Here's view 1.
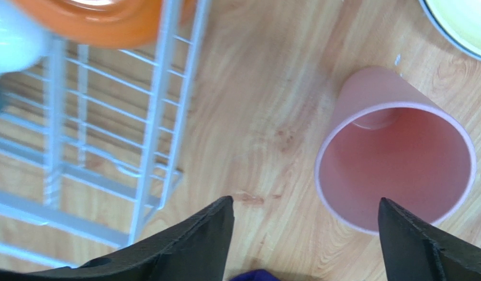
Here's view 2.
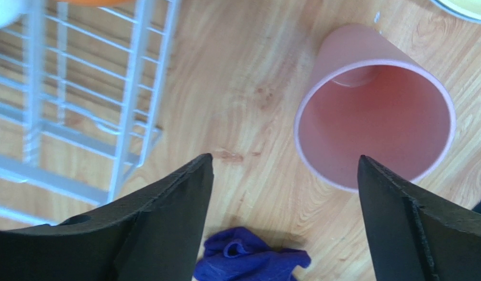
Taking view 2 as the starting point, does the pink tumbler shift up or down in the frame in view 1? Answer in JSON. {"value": "down"}
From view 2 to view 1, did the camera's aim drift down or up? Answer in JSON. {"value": "up"}
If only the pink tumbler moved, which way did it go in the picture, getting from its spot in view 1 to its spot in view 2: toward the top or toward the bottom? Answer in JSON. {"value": "toward the top"}
